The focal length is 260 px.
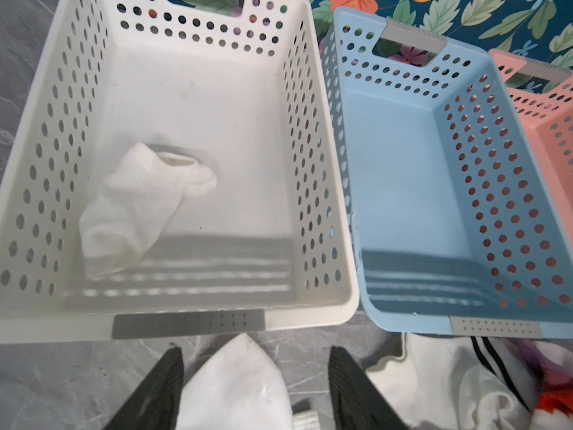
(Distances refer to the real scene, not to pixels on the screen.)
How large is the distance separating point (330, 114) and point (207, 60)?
0.17m

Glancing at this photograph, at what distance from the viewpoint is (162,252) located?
218 millimetres

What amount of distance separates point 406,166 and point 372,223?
3.86 inches

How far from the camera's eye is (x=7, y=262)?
0.415 ft

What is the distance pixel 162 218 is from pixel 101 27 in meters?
0.19

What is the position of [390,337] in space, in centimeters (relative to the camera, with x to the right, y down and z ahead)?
(9.9, 11.1, 26.8)

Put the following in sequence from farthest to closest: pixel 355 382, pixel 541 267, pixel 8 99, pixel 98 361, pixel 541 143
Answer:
pixel 541 143 → pixel 541 267 → pixel 8 99 → pixel 98 361 → pixel 355 382

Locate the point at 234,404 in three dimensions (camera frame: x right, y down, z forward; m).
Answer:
(-0.039, 0.129, 0.192)

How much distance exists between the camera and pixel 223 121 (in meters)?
0.28

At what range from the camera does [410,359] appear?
0.25 metres

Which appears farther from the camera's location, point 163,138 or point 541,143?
point 541,143

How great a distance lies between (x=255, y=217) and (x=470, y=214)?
0.848 feet

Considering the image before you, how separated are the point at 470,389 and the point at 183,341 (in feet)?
0.84

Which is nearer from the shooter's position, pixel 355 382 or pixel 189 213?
pixel 355 382

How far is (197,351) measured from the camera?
206 millimetres

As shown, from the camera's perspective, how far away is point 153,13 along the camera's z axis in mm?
266

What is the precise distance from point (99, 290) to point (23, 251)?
67 millimetres

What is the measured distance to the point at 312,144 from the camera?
23.7cm

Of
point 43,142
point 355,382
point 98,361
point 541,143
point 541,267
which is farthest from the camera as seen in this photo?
point 541,143

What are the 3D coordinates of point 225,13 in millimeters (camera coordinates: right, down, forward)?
(-67, -204, 276)

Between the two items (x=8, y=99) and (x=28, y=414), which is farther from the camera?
(x=8, y=99)

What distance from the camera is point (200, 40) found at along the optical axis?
285mm

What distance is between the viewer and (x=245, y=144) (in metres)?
0.28
